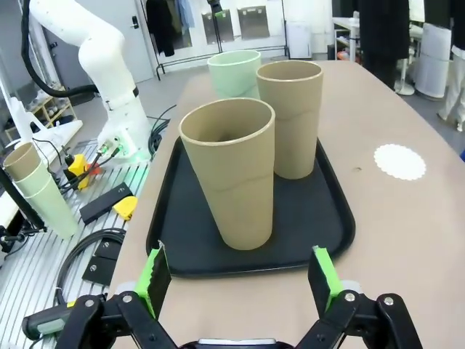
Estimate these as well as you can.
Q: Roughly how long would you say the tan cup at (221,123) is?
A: Roughly 16.3 cm.
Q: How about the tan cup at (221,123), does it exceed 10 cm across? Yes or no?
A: No.
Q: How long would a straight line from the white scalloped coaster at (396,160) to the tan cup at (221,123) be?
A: Roughly 31.1 cm.
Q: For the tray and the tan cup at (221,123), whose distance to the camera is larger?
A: The tray.
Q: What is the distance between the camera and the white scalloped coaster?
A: Roughly 38.6 cm.
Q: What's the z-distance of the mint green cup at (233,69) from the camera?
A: Roughly 36.3 cm.
